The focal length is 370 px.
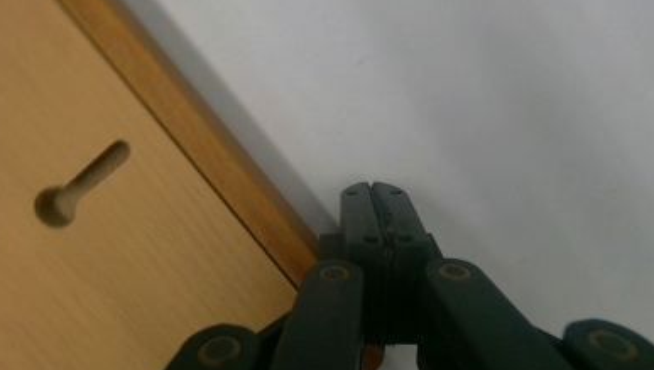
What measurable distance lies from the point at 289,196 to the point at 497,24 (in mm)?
92

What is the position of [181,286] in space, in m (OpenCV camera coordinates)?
(-0.048, 0.034, 0.123)

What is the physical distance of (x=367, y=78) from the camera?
0.408 ft

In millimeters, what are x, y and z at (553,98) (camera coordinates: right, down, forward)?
(78, -30, 123)

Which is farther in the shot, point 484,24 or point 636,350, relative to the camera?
point 484,24

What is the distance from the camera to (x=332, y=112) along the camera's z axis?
0.126 metres

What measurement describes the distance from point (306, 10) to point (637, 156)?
0.124 metres

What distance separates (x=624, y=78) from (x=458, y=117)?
0.189 ft

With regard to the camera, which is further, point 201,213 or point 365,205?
point 201,213

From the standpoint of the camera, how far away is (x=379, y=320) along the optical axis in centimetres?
7.7

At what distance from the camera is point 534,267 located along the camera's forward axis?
128 mm

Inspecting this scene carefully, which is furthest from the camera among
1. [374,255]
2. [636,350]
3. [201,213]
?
[201,213]

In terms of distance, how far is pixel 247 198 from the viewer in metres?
0.116

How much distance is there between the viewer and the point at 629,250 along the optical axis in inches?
4.96

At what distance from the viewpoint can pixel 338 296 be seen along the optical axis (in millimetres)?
64

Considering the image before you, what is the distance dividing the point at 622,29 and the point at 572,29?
1.7cm

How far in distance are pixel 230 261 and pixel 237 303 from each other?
0.045 feet

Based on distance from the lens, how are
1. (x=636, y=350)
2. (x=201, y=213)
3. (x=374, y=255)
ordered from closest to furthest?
1. (x=636, y=350)
2. (x=374, y=255)
3. (x=201, y=213)

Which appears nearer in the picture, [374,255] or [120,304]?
[374,255]

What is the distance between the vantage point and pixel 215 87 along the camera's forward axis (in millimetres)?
126

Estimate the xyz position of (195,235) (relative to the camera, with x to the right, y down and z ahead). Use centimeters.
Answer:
(-4.3, 1.7, 12.1)

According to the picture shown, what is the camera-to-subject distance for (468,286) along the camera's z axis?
0.214ft

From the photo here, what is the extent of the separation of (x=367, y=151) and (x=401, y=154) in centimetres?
1.2
